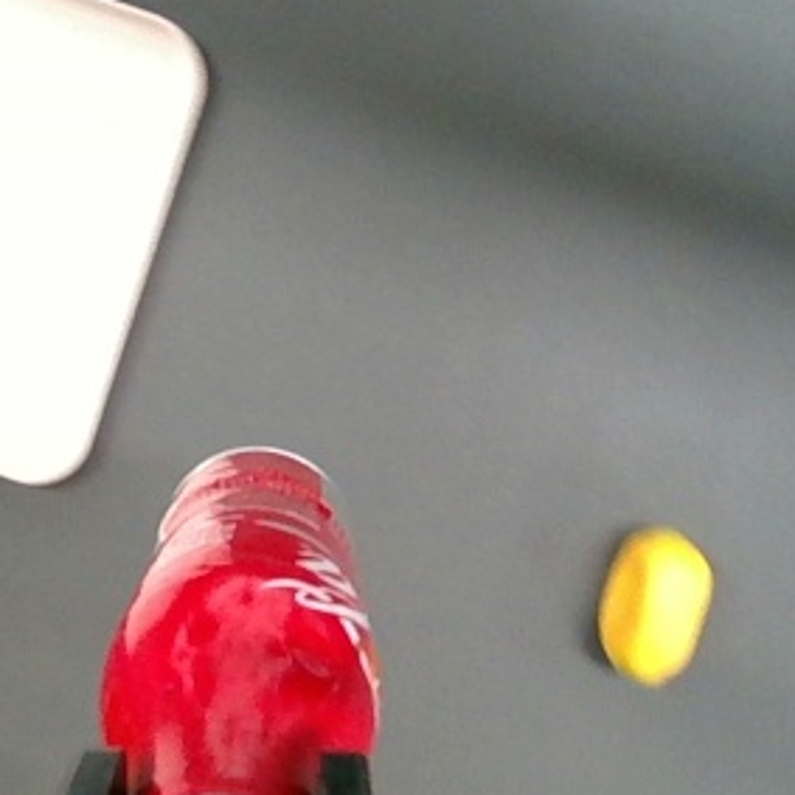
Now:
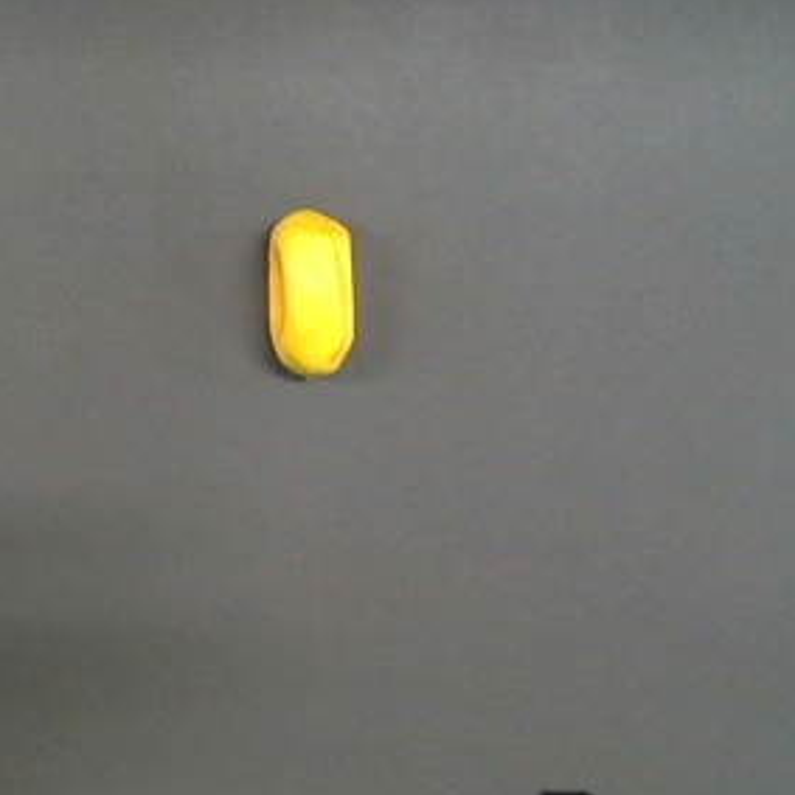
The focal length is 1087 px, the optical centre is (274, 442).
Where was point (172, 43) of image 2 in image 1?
[594, 352]
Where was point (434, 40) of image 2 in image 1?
out of view
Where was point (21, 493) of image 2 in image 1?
hidden
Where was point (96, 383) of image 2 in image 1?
[427, 621]
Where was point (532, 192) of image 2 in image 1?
out of view
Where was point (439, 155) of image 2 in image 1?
out of view
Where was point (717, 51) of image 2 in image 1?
out of view
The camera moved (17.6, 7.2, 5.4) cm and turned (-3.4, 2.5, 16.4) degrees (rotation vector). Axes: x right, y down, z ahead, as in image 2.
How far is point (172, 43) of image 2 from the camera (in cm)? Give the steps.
In image 1: (594, 352)
Lens distortion: small
With the camera's turn undone = (594, 352) rotated by (3.4, -2.5, -16.4) degrees = (499, 209)
Parallax in x = 499 − 172 = 327 px
Pixels from centre = 499 − 274 = 225 px
Depth = (focal length × move right − pixels from centre × move ahead) ÷ parallax = (1087 × 17.6 − 225 × 5.4) ÷ 327 = (19131.2 − 1215) ÷ 327 = 17916.2 ÷ 327 = 54.8 cm
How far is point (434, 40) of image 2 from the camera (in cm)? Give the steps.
In image 1: out of view, so can't triangulate
Estimated depth ≈ 54.8 cm
